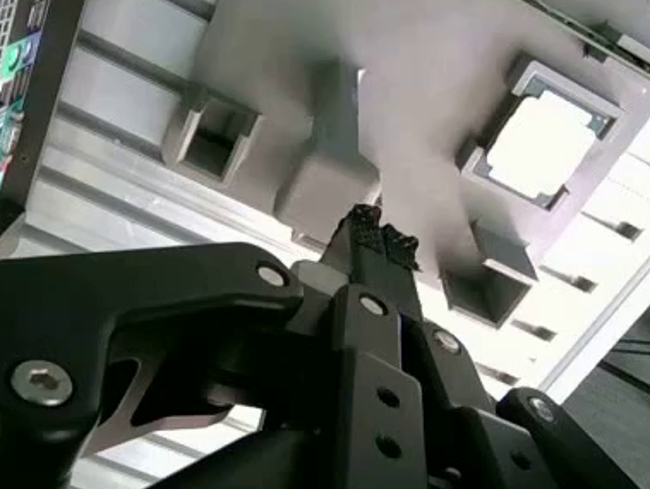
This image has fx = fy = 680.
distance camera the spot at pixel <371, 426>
0.084m

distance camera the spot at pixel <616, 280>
0.404m

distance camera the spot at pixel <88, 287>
0.090m

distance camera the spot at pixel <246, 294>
0.107m

